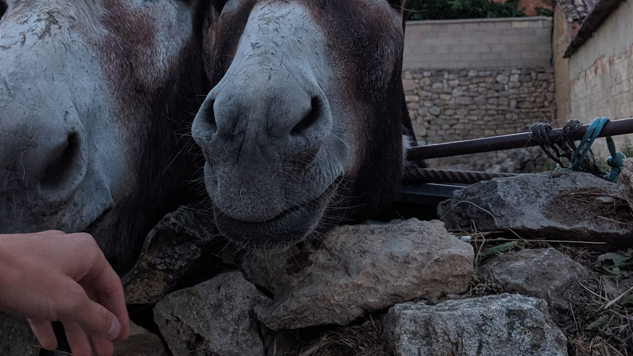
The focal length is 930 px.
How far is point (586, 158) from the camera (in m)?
1.215
